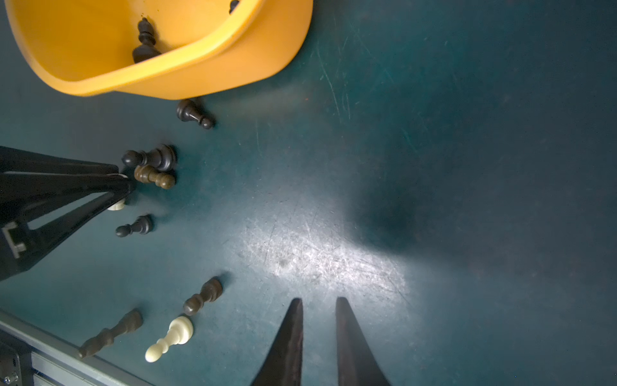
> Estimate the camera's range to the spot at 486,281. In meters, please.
0.130 m, roughly.
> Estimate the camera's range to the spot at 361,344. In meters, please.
0.069 m, roughly.
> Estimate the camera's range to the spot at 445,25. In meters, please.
0.122 m, roughly.
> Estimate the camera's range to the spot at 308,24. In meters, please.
0.130 m, roughly.
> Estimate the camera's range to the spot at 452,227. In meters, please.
0.132 m, roughly.
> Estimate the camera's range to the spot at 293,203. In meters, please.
0.158 m, roughly.
